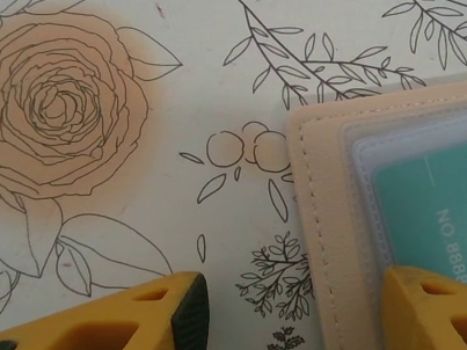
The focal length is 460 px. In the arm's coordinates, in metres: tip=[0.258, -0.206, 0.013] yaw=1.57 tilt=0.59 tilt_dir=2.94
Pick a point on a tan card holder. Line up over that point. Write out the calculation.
Tan card holder: pixel (337, 243)
Going straight down, the gripper lands at: (290, 285)
Offset right in the picture ≈ 0.011 m
Offset up in the picture ≈ 0.009 m
Picture right, in the arm's axes = (cos(yaw), sin(yaw)) = (cos(1.57), sin(1.57)) = (0.001, 1.000)
Picture up, in the arm's axes = (-sin(yaw), cos(yaw)) = (-1.000, 0.001)
Move = offset right * picture right + offset up * picture up = 0.011 * (0.001, 1.000) + 0.009 * (-1.000, 0.001) = (-0.009, 0.011) m
Goal = tip + move = (0.258, -0.206) + (-0.009, 0.011) = (0.249, -0.195) m
Length of the move = sqrt((-0.009)^2 + 0.011^2) = 0.014 m
Lined up before moving (within 0.02 m)? 0.014 < 0.02, so yes
